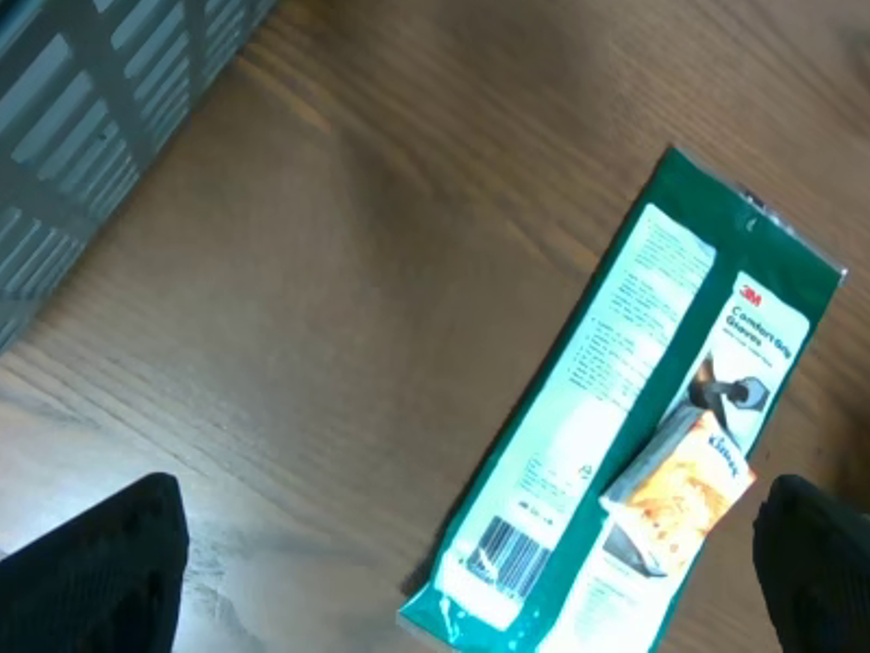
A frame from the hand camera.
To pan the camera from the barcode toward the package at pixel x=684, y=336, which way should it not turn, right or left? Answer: left
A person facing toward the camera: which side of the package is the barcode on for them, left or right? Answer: right
